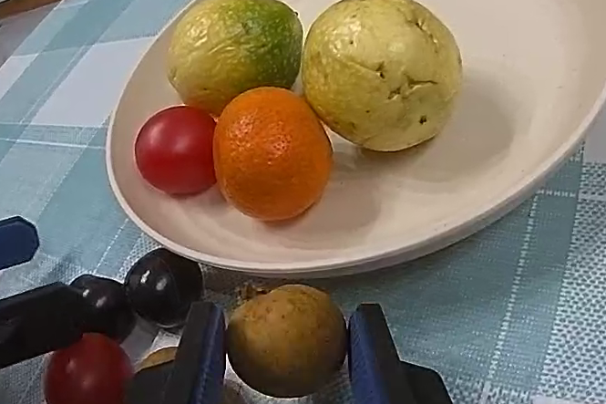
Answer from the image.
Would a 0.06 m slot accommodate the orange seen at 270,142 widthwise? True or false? true
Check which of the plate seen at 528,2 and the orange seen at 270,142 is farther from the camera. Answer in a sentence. Between the plate seen at 528,2 and the orange seen at 270,142, the one lying at greater depth is the plate.
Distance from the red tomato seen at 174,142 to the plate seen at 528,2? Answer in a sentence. The distance from the plate seen at 528,2 to the red tomato seen at 174,142 is 0.144 m.
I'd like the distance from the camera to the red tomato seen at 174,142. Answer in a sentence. The z-distance from the camera to the red tomato seen at 174,142 is 0.190 m.
